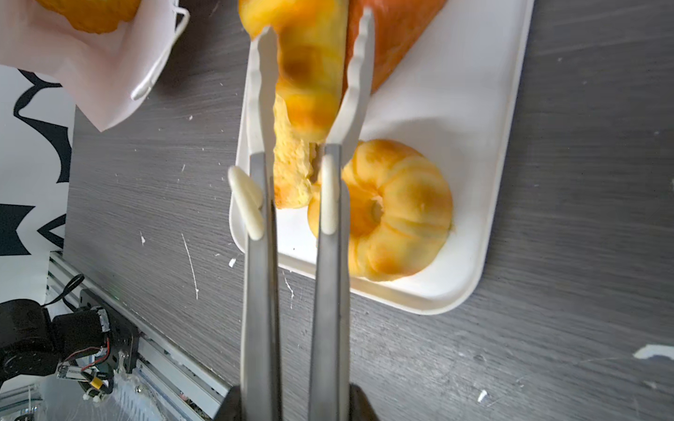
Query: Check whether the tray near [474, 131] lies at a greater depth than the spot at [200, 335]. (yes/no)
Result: no
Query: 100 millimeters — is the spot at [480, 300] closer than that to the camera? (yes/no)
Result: no
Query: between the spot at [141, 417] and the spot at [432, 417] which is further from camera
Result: spot at [141, 417]
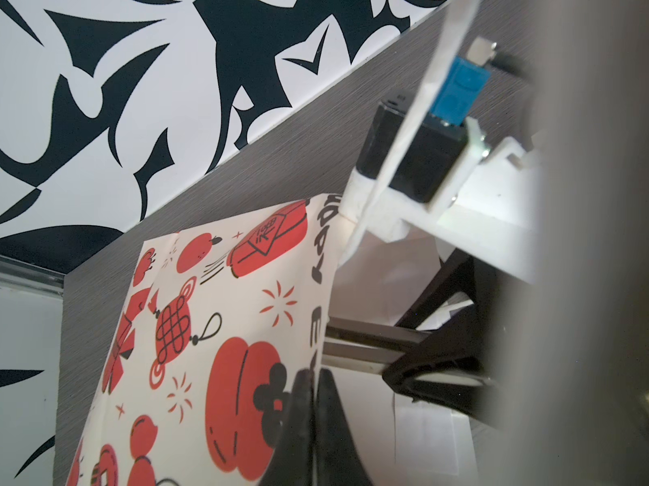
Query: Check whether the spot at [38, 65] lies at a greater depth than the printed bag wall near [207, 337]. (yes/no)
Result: yes
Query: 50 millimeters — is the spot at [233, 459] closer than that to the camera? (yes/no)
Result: no
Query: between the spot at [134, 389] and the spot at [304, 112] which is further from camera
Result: spot at [304, 112]
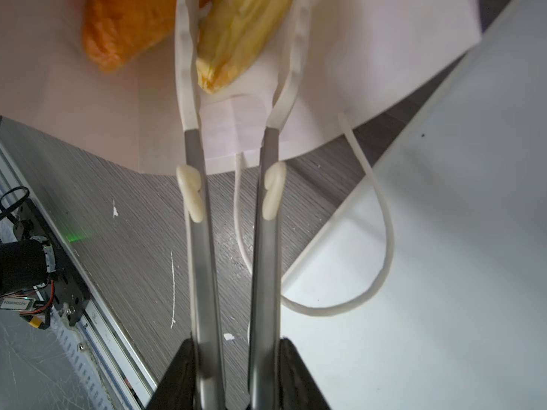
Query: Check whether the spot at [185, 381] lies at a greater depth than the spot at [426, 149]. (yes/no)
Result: no
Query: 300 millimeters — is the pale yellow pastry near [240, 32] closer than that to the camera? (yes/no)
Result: yes
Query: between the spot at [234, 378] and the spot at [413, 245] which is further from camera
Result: spot at [234, 378]
